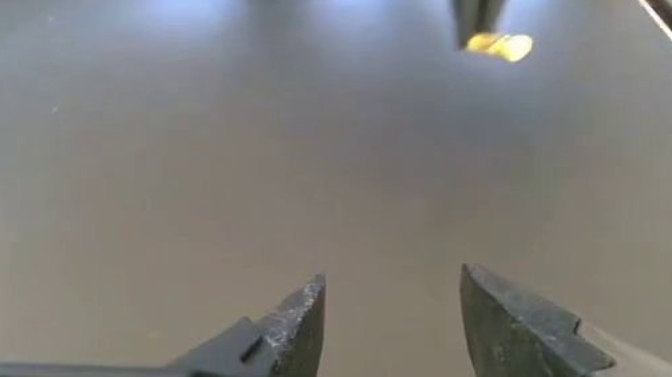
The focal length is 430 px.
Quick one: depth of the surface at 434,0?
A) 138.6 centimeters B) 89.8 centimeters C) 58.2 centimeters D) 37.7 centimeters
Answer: D
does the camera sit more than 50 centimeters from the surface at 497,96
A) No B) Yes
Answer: A
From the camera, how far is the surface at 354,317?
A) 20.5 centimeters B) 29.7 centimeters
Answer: A
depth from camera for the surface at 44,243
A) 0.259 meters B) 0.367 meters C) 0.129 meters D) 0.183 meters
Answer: A
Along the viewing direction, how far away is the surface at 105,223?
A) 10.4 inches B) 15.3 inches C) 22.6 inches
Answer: A
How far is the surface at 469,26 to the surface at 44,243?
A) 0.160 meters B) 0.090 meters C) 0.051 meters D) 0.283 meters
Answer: D
